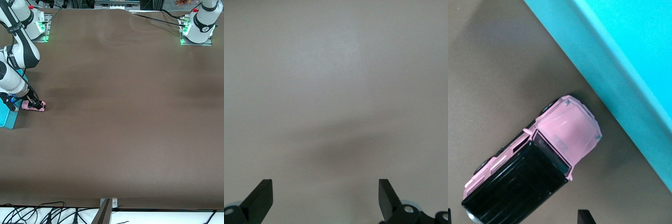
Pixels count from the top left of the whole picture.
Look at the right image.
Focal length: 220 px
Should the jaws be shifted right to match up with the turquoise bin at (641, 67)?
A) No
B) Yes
B

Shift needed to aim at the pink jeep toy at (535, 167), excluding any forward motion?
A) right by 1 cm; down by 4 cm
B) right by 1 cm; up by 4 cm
B

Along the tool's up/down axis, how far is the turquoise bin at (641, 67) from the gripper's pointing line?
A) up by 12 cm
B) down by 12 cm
A

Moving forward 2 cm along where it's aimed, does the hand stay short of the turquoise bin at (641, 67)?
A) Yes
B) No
A

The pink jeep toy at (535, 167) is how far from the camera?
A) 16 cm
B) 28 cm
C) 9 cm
A

